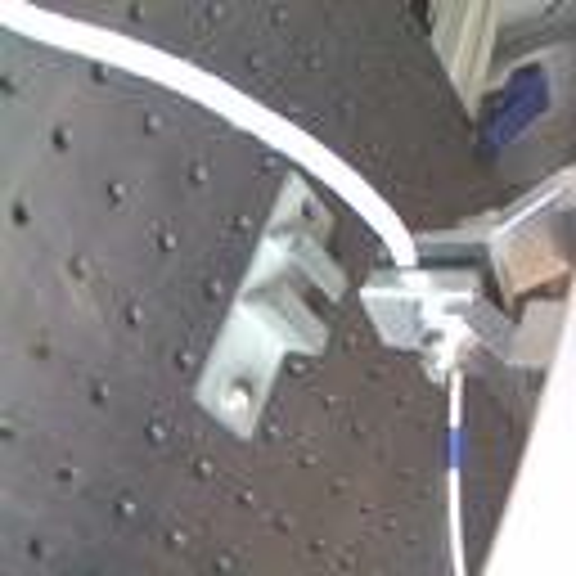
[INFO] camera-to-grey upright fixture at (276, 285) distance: 18.1 centimetres.
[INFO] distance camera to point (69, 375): 15.8 centimetres.
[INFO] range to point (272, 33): 20.9 centimetres.
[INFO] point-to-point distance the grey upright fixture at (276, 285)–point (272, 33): 9.2 centimetres.
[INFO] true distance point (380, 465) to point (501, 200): 18.3 centimetres.
